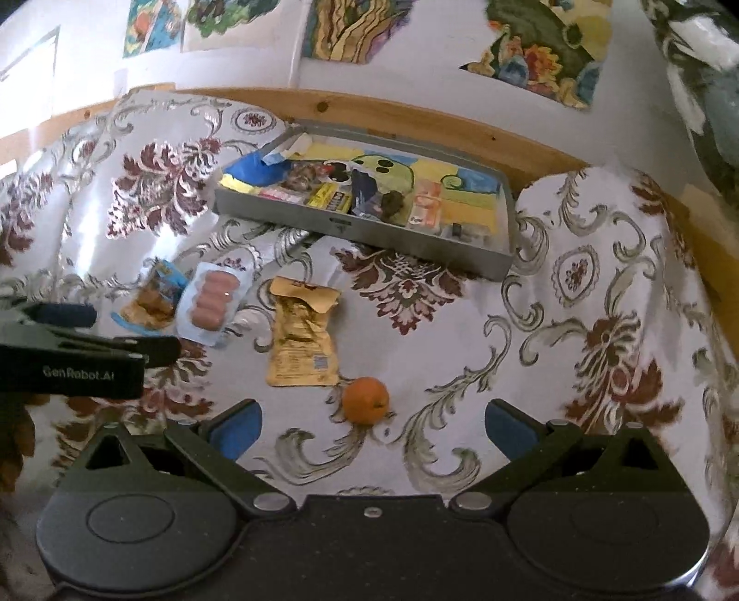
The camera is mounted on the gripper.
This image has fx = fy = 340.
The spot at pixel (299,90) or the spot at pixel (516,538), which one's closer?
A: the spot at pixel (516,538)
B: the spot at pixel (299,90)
A
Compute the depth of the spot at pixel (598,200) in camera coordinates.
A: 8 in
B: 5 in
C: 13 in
C
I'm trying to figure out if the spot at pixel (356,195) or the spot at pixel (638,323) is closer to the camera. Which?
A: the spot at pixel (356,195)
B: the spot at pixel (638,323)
B
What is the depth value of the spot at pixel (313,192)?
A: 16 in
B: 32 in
A
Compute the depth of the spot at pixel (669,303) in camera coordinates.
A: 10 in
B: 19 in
A
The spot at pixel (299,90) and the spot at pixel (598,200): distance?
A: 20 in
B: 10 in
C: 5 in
A
